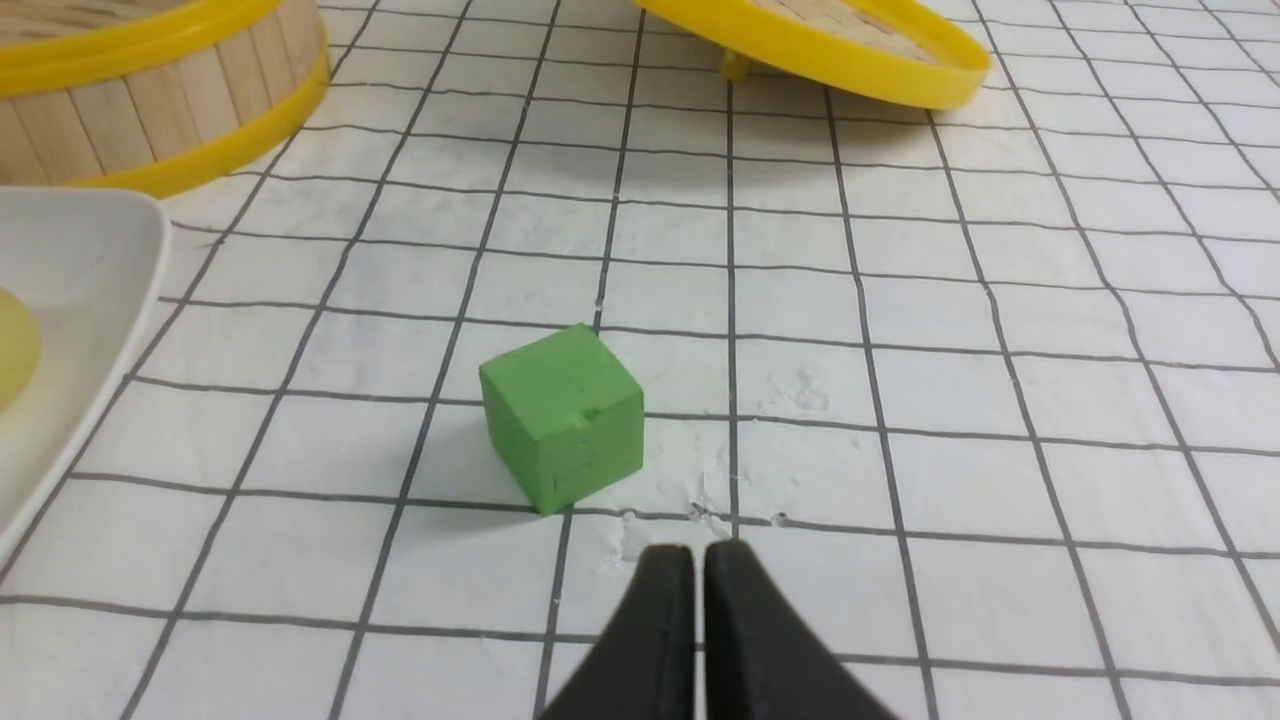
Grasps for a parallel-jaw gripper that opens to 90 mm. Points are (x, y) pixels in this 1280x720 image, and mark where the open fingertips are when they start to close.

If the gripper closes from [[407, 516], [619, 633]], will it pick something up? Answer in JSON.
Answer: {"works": false, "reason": "misses"}

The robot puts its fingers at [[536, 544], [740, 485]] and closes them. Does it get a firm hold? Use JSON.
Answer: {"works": false, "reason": "slips"}

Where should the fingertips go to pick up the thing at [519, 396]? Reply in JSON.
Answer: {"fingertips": [[463, 411], [667, 489]]}

